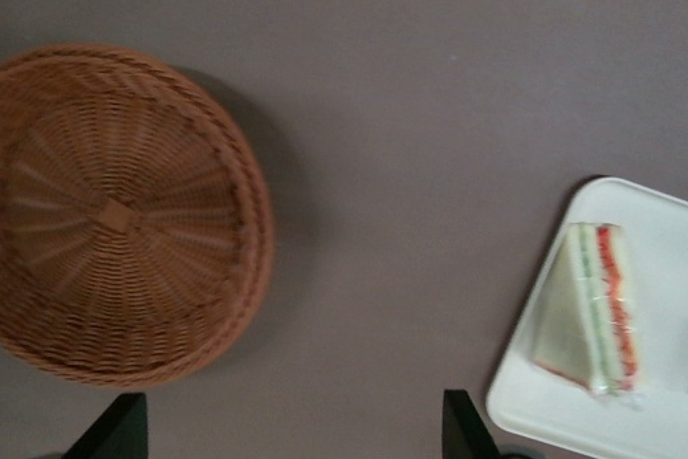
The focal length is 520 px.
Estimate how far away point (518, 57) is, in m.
0.440
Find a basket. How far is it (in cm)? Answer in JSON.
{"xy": [97, 210], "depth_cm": 45.8}
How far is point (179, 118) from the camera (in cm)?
43.9
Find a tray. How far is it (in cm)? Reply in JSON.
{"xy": [680, 423], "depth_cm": 49.5}
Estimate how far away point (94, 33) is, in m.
0.441
